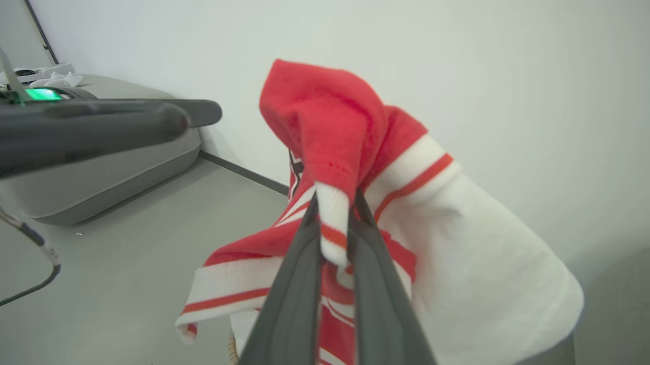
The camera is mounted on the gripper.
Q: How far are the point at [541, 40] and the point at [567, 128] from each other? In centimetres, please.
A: 12.8 centimetres.
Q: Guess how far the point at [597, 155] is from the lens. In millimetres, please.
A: 340 millimetres.
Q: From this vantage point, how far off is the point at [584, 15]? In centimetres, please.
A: 27.9 centimetres.
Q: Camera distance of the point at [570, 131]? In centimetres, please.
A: 34.0 centimetres.
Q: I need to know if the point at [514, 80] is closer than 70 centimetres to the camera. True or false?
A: True.
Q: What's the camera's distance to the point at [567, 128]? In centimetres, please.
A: 34.0 centimetres.
